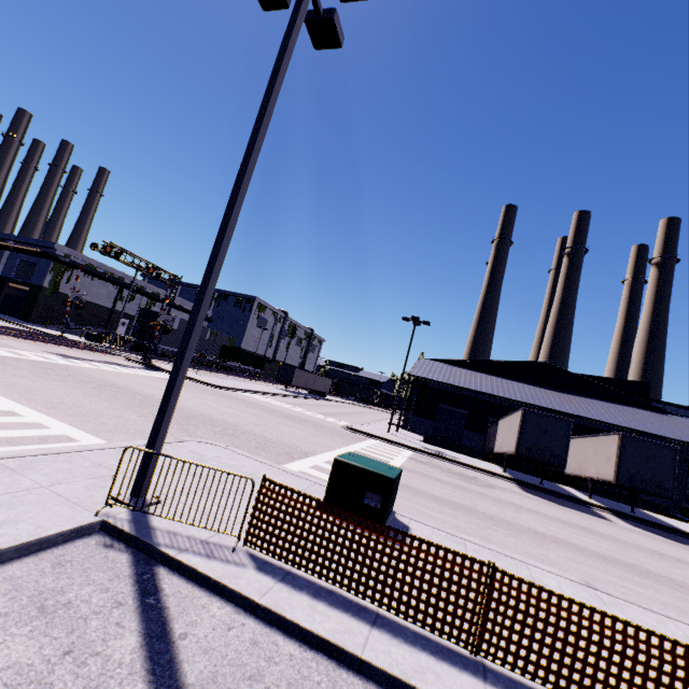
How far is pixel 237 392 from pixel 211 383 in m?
2.47

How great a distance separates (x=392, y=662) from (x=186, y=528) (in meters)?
3.24

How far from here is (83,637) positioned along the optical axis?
9.98ft

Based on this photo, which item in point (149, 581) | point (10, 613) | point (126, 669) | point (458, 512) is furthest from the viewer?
point (458, 512)

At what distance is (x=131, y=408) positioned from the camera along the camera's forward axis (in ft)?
42.6

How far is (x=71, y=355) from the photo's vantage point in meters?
24.0

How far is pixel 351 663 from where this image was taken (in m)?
3.52

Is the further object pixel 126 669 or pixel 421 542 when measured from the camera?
pixel 421 542

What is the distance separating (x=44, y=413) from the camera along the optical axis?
9445mm

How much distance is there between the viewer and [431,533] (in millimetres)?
7641

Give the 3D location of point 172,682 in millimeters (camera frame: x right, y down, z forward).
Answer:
(-1430, 2811, 2869)

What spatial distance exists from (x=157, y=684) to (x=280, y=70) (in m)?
8.53

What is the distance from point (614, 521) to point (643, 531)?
1172 millimetres

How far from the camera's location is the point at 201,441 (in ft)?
32.6

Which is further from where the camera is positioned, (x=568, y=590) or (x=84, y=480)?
(x=568, y=590)

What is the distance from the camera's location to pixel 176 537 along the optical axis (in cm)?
473

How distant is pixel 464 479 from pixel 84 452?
53.4 ft

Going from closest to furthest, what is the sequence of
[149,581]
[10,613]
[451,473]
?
[10,613] → [149,581] → [451,473]

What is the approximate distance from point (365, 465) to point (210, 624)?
13.9 ft

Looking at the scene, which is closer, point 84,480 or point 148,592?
point 148,592

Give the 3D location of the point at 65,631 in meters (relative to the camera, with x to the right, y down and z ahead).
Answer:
(-2.48, 2.55, 3.06)

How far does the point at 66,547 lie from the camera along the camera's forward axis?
13.6 feet

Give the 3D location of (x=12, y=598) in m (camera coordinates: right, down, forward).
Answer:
(-3.13, 2.39, 3.25)
